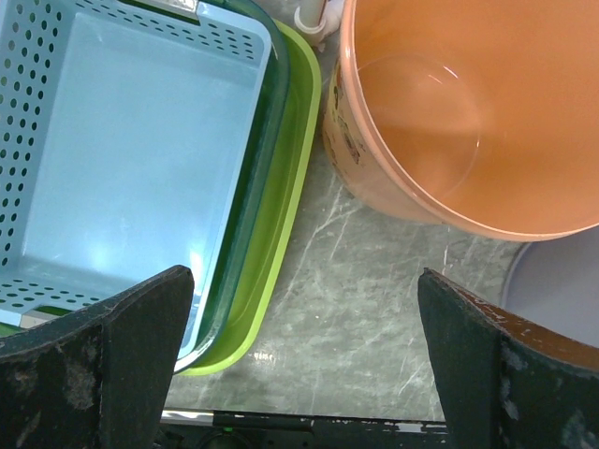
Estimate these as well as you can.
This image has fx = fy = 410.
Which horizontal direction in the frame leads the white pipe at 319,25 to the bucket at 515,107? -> right
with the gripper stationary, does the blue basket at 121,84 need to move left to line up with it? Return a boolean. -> false
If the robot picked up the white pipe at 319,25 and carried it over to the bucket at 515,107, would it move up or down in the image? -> down
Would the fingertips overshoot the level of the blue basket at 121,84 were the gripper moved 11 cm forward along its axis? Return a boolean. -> false
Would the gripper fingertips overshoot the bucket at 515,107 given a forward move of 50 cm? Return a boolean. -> true
